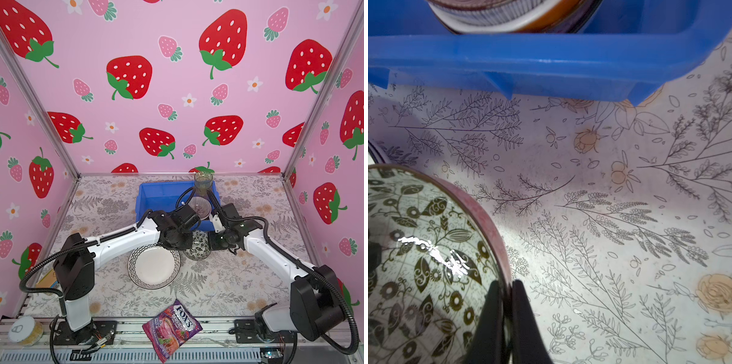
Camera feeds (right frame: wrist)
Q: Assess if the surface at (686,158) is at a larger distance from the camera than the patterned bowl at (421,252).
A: Yes
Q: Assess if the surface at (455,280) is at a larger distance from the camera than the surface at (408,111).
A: No
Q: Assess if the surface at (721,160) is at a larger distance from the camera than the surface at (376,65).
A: Yes
